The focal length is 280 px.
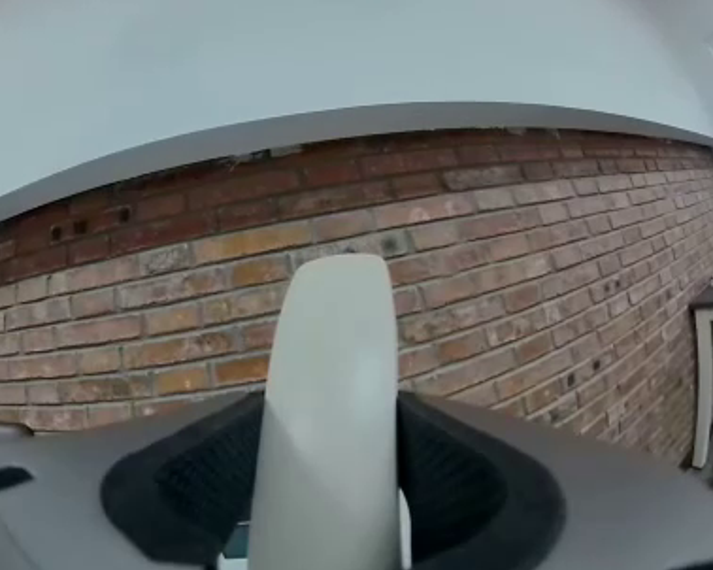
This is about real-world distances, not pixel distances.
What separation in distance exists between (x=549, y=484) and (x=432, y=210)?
1.992ft

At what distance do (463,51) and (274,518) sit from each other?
0.770m

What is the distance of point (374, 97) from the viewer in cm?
44.5

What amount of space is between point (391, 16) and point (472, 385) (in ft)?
2.728

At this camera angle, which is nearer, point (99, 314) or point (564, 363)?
point (99, 314)

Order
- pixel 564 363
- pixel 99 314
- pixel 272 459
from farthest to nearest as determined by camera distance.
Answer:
pixel 564 363 > pixel 99 314 > pixel 272 459

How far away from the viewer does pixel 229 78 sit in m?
0.401

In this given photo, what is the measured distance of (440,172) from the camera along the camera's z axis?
2.020ft

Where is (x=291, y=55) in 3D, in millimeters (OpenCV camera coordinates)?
(-115, -428, 426)

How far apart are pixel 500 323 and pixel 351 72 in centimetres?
60.1

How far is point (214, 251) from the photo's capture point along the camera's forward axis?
0.512m

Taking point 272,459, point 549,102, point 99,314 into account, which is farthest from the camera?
point 549,102

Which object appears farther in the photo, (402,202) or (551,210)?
(551,210)

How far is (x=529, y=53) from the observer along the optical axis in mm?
543

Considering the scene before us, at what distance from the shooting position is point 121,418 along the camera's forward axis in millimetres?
446

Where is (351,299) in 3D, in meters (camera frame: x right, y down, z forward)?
(-0.002, 0.006, 0.116)

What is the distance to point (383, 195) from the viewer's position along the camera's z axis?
585 millimetres

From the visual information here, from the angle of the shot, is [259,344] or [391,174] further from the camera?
[391,174]

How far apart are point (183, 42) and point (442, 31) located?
0.568 meters

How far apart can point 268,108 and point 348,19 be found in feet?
0.987

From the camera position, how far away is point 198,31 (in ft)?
1.309

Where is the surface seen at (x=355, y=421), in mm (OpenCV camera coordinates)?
(0, 45, 90)

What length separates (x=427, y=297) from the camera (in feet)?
1.908
